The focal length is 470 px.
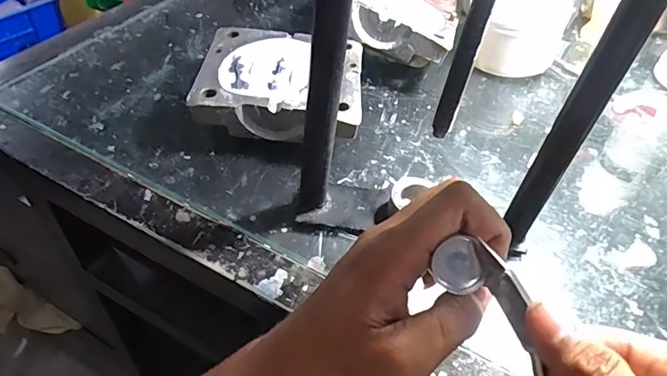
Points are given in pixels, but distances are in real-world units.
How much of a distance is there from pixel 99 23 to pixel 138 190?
0.229 m

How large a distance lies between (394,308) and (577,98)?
149 millimetres

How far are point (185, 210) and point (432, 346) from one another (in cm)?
19.8

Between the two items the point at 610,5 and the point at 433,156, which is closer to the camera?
the point at 433,156

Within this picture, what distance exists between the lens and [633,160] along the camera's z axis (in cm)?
40.1

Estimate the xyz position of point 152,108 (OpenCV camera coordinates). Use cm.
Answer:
(-15.0, -6.6, 38.8)

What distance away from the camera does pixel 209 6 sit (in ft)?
1.679

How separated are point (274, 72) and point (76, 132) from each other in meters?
0.160

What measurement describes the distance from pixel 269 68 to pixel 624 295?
30.0cm

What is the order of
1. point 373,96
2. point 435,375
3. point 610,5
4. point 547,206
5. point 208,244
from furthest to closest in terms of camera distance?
point 610,5 → point 373,96 → point 547,206 → point 208,244 → point 435,375

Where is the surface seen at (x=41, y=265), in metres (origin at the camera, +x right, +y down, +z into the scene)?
(-0.512, 0.136, 0.820)

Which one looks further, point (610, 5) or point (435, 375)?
point (610, 5)

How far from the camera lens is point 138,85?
40.7cm

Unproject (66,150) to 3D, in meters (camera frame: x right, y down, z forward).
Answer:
(-0.198, -0.028, 0.348)

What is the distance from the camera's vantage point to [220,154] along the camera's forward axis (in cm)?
36.0

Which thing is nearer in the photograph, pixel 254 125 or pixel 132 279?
pixel 254 125

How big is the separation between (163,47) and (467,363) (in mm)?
379

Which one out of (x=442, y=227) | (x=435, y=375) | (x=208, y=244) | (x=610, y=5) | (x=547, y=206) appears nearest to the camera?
(x=442, y=227)

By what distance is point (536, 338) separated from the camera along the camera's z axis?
0.581 feet

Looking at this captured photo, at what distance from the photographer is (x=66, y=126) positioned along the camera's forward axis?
366 mm

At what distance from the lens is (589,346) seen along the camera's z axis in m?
0.165

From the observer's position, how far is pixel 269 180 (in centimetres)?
34.2

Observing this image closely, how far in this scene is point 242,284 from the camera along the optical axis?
0.946 ft
